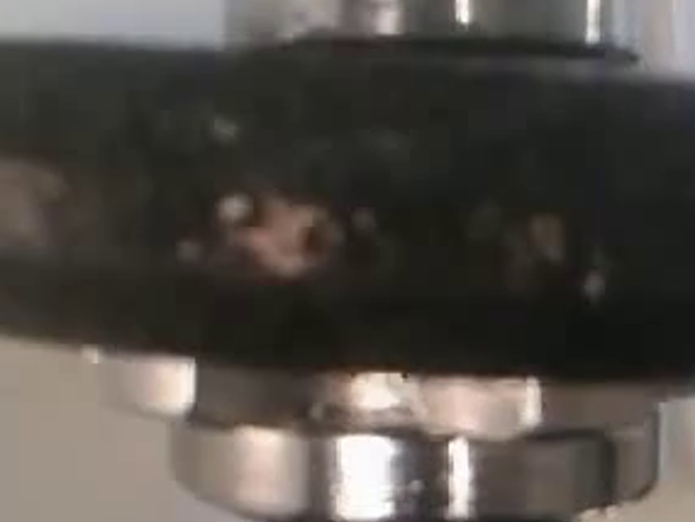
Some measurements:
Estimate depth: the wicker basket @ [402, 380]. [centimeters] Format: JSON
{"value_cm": null}
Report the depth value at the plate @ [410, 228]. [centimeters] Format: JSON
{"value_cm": 5.4}
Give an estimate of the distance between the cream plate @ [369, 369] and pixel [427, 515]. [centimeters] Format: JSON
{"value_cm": null}
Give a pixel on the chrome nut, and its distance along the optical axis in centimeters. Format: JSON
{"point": [410, 469], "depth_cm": 7.4}
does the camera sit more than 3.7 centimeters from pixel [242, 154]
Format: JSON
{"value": true}
